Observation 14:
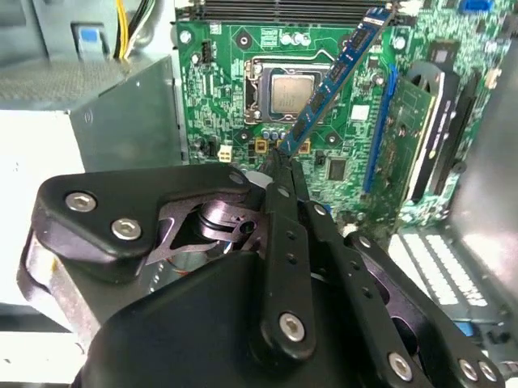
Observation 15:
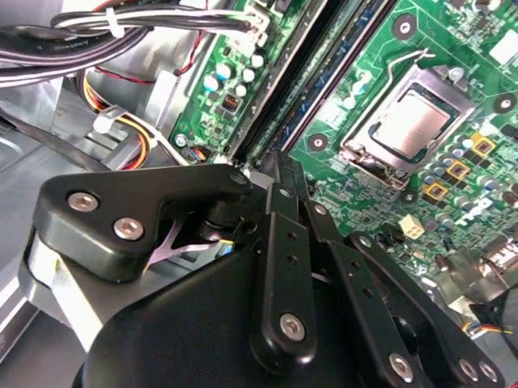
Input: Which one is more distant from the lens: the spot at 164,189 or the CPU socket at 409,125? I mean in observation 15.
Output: The CPU socket at 409,125.
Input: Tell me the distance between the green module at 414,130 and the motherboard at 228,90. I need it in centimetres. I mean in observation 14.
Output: 14.1 centimeters.
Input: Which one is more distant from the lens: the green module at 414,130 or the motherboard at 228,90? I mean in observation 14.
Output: The motherboard.
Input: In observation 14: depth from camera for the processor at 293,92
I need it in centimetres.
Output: 24.9 centimeters.
